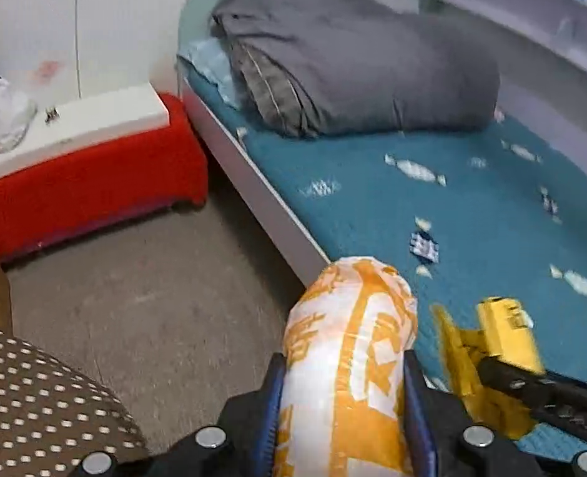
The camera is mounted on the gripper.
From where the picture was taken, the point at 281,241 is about 34.8in away.
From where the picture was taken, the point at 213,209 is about 55.5in away.
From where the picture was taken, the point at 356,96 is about 36.9in away.
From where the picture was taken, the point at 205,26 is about 48.2in away.
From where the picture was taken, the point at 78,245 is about 47.2in away.
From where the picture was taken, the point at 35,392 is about 7.3in away.
